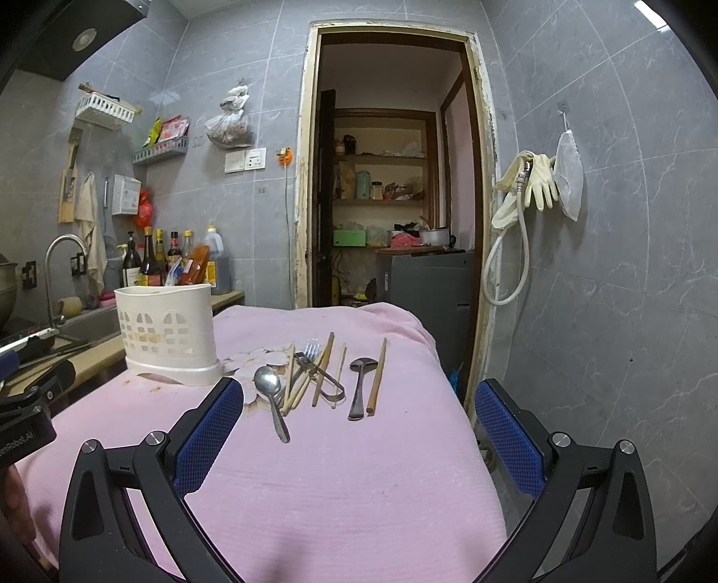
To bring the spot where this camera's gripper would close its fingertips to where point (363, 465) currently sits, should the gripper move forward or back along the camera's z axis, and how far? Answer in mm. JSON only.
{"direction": "forward", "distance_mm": 73}

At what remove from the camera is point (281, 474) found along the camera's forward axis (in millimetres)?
188

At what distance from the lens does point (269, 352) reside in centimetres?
43.5

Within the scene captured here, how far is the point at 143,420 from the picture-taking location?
0.710ft

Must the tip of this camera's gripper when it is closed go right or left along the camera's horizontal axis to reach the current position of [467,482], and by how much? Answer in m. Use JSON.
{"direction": "right", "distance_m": 0.089}

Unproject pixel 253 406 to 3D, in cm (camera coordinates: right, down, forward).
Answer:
(-11.8, 12.3, 28.4)

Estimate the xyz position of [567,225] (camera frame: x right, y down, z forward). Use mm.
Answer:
(623, -216, 615)

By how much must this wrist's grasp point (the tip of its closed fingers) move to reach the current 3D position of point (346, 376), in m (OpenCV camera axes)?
(-0.015, 0.070, 0.239)

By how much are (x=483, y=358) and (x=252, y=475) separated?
1.034m

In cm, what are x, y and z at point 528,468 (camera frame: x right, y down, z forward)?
(5.2, 5.1, 6.0)

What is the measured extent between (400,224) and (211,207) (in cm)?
161.5

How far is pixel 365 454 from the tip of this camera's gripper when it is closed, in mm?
134

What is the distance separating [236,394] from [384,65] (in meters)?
2.290

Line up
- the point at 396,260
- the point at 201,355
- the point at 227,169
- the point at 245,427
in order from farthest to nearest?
the point at 396,260, the point at 227,169, the point at 201,355, the point at 245,427

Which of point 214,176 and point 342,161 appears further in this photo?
point 342,161

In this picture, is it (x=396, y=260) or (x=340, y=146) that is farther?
(x=340, y=146)

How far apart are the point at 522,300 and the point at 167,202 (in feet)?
4.917

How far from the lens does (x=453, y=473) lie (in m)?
0.186

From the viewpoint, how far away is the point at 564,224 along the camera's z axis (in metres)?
0.629

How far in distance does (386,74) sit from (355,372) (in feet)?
7.509

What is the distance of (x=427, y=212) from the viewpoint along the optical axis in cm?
212.1

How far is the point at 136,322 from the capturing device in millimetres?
293

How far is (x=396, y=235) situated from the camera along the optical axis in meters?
2.022

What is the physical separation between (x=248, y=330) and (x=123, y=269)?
719mm

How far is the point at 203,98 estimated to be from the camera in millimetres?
827

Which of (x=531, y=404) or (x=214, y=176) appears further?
(x=214, y=176)

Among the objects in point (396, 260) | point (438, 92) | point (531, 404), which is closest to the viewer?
point (531, 404)
